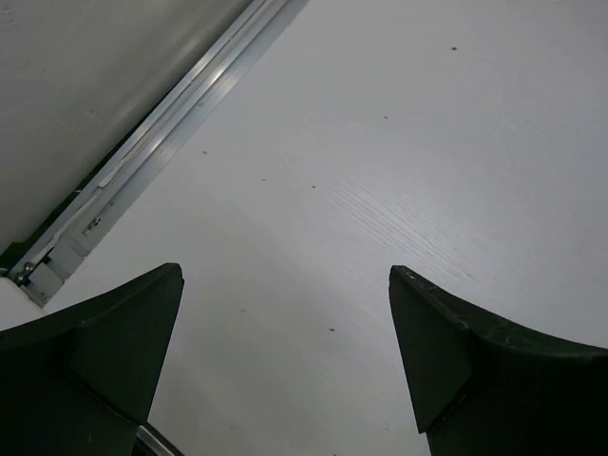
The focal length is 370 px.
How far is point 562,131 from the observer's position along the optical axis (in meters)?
0.37

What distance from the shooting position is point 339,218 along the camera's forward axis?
14.34 inches

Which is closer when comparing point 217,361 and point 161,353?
point 161,353

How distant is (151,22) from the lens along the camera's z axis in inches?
13.92

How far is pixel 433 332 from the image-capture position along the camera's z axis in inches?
3.90

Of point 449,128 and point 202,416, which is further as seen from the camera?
point 449,128

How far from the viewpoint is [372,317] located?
13.75 inches

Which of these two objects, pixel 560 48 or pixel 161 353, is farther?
pixel 560 48

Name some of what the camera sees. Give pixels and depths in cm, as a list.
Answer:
- aluminium rail [161,123]: 40.4 cm

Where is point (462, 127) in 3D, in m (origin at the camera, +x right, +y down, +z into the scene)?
(0.167, -0.105, 0.374)

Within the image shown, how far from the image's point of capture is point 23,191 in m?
0.37

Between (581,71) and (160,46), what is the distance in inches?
17.20

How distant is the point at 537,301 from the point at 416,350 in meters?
0.30

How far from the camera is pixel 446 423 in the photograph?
9.0cm

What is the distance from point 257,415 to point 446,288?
8.34 inches

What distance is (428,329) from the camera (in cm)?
10.3

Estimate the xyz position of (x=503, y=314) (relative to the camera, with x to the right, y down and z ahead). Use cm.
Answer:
(19.3, 7.8, 34.6)

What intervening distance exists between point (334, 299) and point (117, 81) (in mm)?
305
